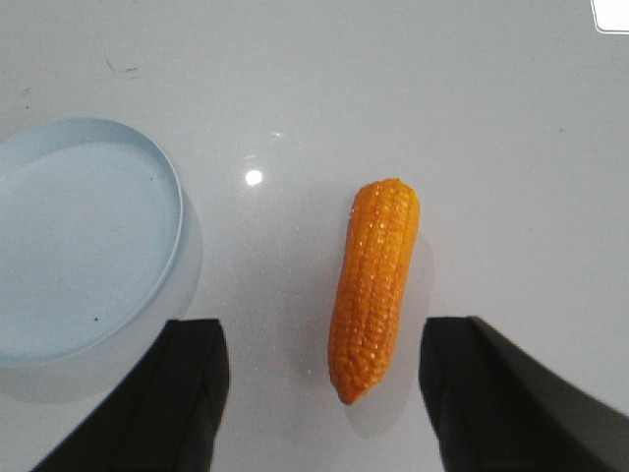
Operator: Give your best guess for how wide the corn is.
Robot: That'd be about 3.9 centimetres.
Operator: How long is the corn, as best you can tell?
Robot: About 13.7 centimetres.
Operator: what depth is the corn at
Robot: Depth: 27.9 centimetres.
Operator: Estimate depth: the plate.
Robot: Depth: 35.4 centimetres.
